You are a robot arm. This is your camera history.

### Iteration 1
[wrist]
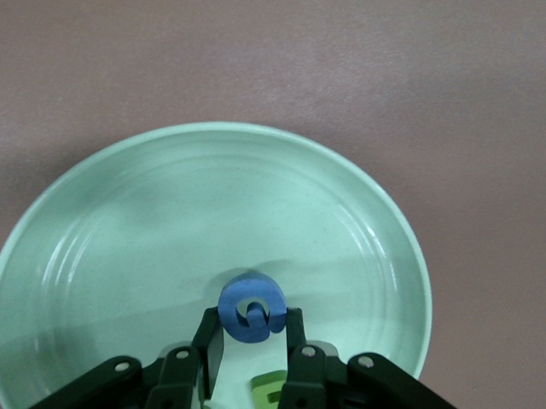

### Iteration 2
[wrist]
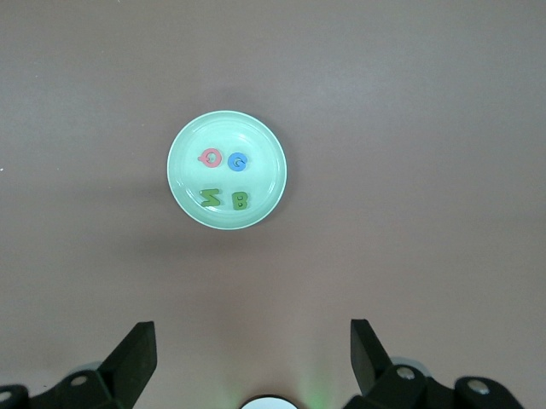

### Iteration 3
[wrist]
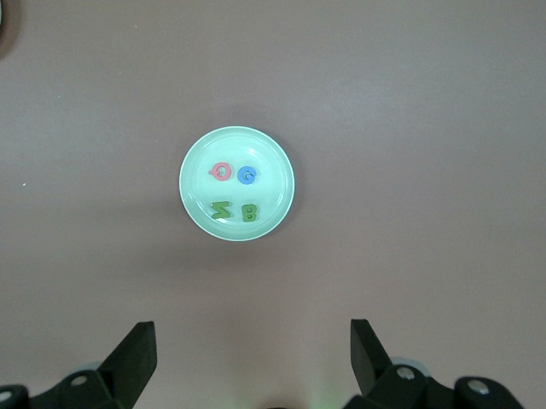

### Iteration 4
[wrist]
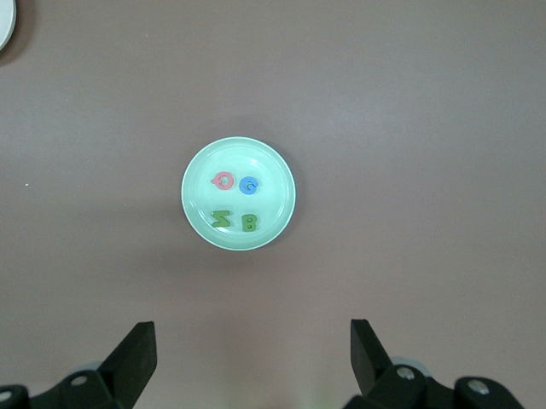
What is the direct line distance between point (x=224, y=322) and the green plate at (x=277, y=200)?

260mm.

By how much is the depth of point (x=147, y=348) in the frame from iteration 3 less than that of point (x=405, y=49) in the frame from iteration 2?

386mm.

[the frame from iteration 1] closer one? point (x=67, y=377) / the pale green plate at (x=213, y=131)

The pale green plate at (x=213, y=131).

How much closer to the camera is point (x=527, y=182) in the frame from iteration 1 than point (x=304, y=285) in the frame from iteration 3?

445mm.

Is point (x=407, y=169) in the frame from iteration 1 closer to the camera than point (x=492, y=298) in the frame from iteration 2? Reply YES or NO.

YES.

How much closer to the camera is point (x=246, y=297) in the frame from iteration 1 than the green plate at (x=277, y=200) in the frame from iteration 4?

444mm.

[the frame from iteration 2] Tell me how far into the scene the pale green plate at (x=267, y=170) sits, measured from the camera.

566mm.

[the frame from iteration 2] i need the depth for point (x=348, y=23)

518mm.

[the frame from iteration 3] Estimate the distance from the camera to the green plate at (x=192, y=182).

580mm.

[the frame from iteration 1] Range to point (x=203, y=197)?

153mm.

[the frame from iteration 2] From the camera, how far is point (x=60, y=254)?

610mm.

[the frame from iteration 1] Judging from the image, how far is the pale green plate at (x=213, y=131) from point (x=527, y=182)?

166mm.

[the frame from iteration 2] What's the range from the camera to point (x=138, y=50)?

529mm.

